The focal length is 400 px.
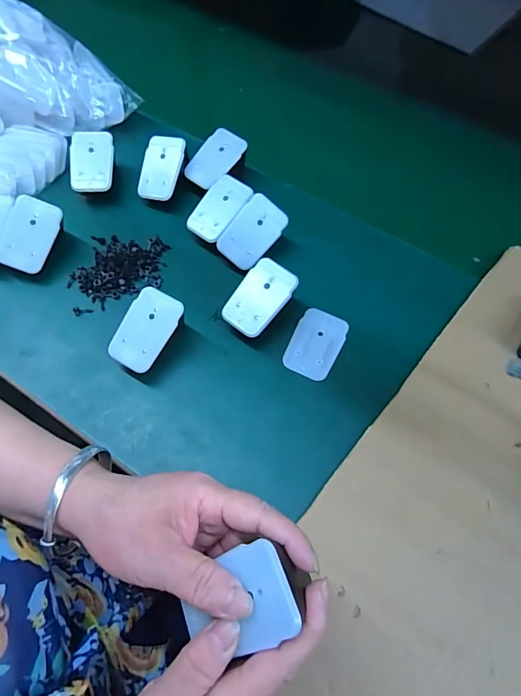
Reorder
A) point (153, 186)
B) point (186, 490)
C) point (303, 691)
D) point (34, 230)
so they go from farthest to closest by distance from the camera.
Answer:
point (153, 186) → point (34, 230) → point (303, 691) → point (186, 490)

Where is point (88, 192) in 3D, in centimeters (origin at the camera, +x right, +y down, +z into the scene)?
(-19.2, -17.3, 44.4)

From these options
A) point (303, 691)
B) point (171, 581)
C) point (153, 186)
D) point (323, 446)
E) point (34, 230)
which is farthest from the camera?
point (153, 186)

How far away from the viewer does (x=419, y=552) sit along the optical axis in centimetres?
29.1

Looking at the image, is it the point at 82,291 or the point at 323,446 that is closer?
the point at 323,446

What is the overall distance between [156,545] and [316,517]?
0.14 m

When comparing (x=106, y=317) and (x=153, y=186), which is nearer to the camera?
(x=106, y=317)

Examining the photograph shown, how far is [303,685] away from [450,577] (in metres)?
0.12

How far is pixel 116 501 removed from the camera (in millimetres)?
215

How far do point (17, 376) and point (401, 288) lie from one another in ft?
1.23

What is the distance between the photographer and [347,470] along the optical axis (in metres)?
0.32

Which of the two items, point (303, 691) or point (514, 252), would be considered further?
point (514, 252)

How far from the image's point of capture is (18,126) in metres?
0.46

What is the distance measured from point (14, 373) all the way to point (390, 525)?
340 mm

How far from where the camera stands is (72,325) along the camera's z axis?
1.256 ft

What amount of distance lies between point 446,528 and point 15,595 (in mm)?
283

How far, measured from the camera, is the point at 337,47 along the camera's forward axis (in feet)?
2.50

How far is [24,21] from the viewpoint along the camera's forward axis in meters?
0.45

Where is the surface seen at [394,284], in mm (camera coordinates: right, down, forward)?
(138, -66, 411)

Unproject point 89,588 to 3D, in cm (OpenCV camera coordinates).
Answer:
(-12.8, 17.9, 29.8)

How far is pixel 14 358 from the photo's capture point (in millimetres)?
360

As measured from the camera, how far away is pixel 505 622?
27.5cm

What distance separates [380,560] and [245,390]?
0.17 metres
